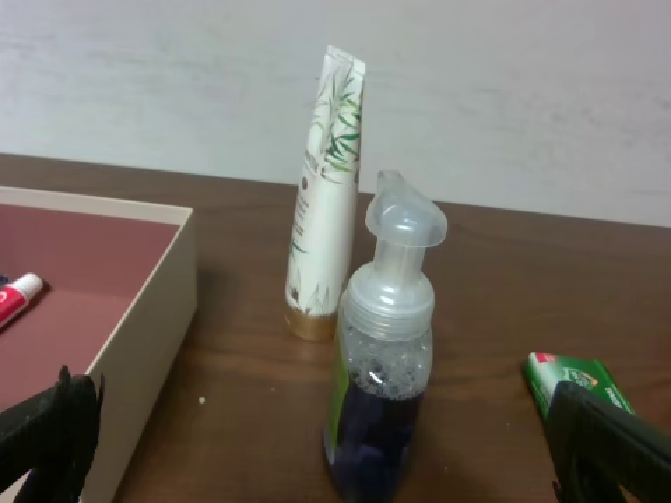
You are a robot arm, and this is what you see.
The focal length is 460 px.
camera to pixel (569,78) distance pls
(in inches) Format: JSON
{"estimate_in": 21.8}
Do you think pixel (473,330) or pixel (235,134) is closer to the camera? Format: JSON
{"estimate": "pixel (473,330)"}
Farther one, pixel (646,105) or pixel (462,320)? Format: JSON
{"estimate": "pixel (646,105)"}
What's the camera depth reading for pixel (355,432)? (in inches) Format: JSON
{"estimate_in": 8.7}
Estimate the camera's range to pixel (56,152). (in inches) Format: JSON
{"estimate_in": 23.7}
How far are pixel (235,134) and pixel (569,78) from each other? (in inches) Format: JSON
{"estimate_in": 16.6}
